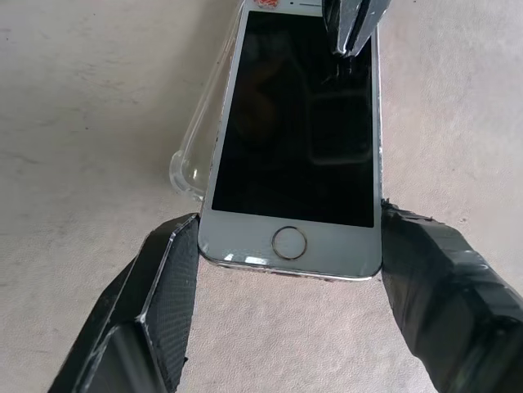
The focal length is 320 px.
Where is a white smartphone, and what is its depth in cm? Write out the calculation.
Pixel: (292, 200)
Edge pixels: (220, 127), (379, 145)
Size in pixels = √((379 - 220)² + (145 - 127)²) = 160 px
Real size ≈ 5.3 cm
Distance = focal length × real size / size in pixels = 320 × 5.3 / 160 = 10.6 cm
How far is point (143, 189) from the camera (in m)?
0.121
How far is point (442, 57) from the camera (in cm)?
15.1
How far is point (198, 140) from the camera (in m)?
0.127
